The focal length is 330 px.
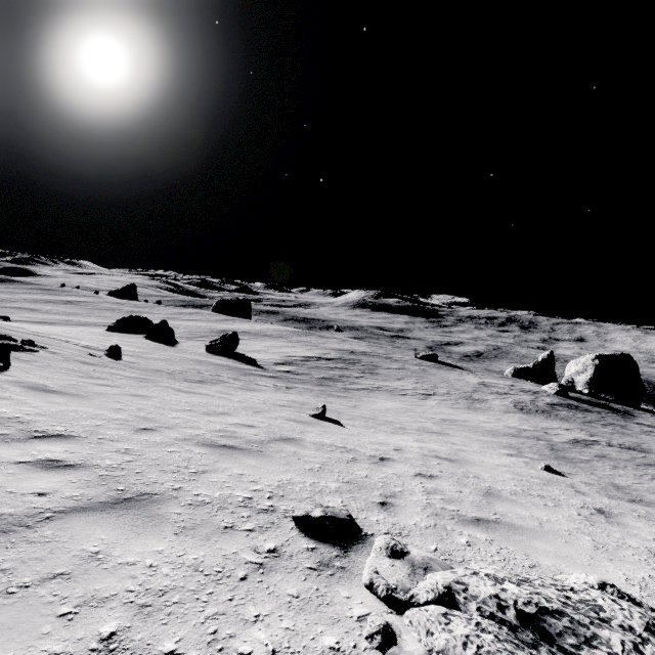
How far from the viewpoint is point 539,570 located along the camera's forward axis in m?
3.44

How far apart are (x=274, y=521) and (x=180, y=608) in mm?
1464

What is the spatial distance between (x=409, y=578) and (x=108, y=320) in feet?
208

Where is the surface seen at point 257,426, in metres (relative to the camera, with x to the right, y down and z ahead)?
(-1.68, 2.36, 7.84)

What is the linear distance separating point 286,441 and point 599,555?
5213mm

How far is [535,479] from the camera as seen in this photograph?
8031 mm

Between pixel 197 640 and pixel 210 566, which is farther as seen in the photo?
pixel 210 566

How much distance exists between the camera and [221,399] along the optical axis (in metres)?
10.6

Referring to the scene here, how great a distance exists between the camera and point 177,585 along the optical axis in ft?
7.18

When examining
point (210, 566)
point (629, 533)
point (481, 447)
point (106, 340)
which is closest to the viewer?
point (210, 566)

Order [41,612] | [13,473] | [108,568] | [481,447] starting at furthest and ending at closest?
[481,447] → [13,473] → [108,568] → [41,612]

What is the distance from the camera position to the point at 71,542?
7.79 ft

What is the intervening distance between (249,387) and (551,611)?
14257mm

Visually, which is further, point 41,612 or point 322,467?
point 322,467

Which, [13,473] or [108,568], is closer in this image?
[108,568]

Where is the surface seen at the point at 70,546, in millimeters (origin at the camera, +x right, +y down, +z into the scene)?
(-1839, 1561, 2340)

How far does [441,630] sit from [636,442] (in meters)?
22.1

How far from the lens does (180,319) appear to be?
66.8 m

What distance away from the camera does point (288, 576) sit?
2.54 metres

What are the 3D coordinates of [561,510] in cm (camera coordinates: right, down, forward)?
(420, 328, 588)

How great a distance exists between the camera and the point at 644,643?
6.89ft

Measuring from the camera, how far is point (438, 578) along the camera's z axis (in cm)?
264

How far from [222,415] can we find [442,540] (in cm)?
597
